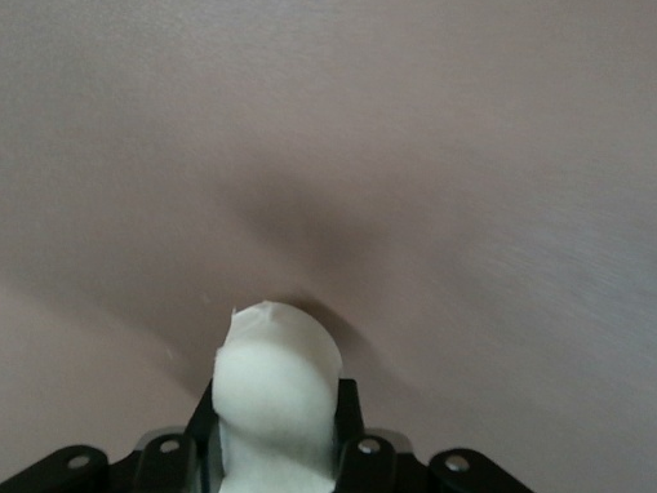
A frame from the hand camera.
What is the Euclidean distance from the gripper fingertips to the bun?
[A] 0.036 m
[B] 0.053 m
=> A
